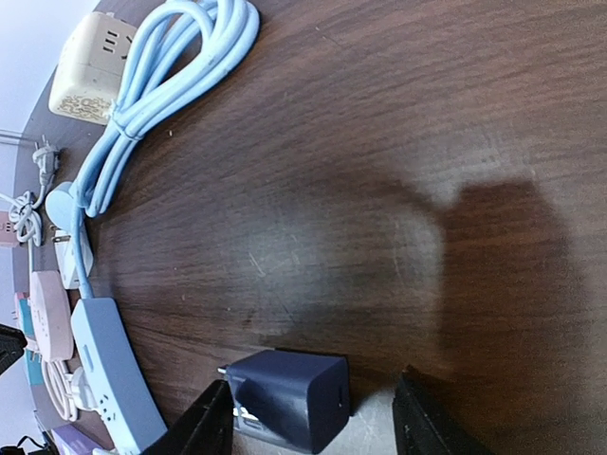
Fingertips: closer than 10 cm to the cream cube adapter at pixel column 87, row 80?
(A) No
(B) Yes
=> A
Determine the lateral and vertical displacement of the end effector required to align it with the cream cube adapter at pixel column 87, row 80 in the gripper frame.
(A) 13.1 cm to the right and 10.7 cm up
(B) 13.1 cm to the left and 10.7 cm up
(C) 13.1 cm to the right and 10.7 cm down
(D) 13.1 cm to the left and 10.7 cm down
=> B
